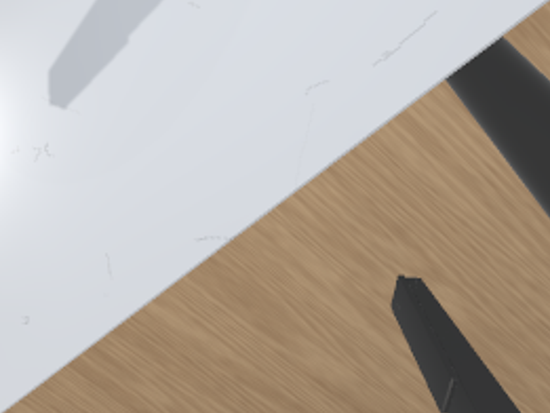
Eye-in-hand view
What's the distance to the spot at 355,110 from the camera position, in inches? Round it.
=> It's 7 inches away.
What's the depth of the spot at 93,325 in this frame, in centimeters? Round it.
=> Roughly 21 centimeters from the viewpoint.
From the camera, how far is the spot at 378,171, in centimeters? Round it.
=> Roughly 135 centimeters from the viewpoint.
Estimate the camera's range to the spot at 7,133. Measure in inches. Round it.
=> Looks like 7 inches.
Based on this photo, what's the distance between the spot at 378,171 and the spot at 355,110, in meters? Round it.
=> Around 1.19 meters, point to point.
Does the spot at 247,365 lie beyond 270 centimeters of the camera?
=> no
